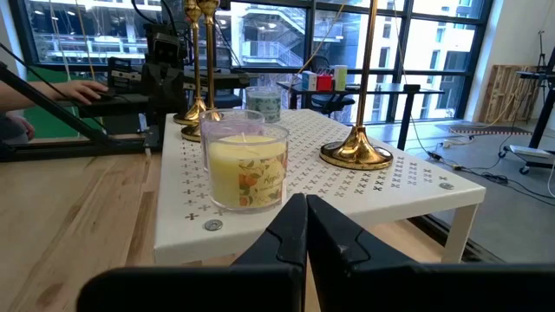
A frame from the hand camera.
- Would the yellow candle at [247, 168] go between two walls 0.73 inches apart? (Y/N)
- N
